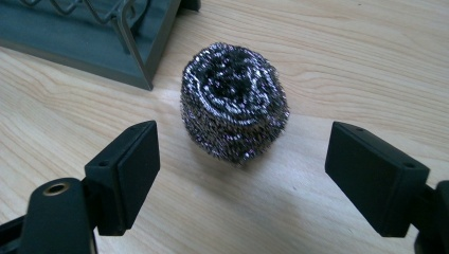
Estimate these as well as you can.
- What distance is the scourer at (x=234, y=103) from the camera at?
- Looks like 10.4 cm.
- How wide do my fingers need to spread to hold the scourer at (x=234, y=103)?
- It's about 5.8 cm across.
